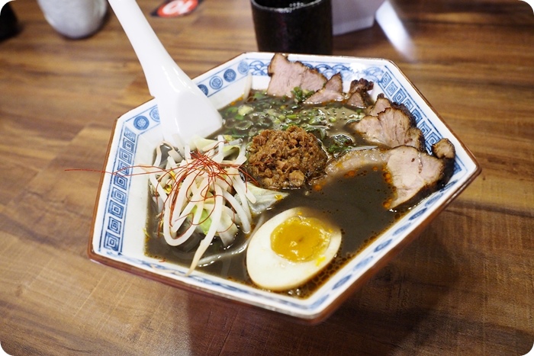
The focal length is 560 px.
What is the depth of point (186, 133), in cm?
38.9
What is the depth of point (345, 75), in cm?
39.3
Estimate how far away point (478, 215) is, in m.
0.336
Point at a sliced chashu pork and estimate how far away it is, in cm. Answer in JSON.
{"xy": [399, 167], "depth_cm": 32.6}
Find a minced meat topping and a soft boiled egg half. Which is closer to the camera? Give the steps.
Minced meat topping: pixel (285, 158), depth ≈ 34.7 cm
Soft boiled egg half: pixel (291, 248), depth ≈ 30.2 cm
Depths: 30.2 < 34.7
Closer to the camera: soft boiled egg half
